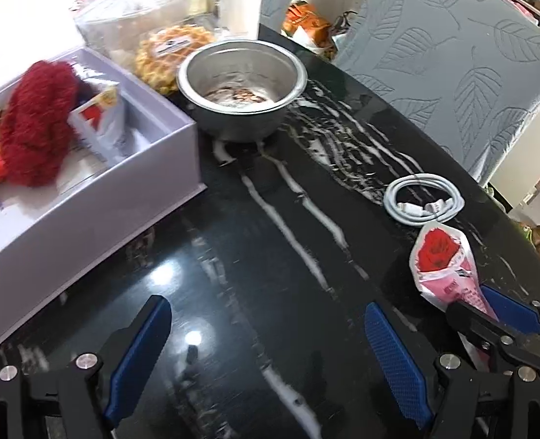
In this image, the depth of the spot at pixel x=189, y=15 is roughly 28.1 centimetres.
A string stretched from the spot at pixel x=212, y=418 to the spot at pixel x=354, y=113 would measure 29.0 centimetres.
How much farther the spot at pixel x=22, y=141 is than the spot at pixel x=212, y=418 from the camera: 2.3 centimetres.
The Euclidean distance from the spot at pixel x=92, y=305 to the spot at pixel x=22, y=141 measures 12.4 centimetres.
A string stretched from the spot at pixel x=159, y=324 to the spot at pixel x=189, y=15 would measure 33.3 centimetres.
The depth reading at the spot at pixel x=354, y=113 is 28.8 centimetres.
